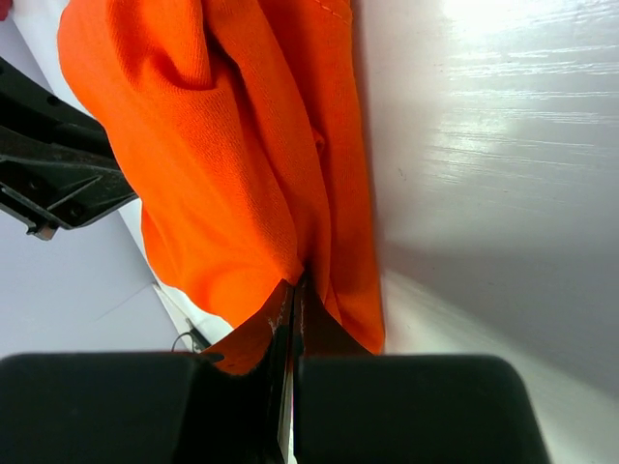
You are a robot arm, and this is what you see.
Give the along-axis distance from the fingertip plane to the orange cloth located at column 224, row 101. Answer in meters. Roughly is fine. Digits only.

0.02

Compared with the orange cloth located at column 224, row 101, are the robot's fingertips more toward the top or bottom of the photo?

bottom

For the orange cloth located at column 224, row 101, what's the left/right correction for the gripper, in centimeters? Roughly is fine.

left: 2

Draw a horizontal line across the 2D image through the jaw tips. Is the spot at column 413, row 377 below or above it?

below

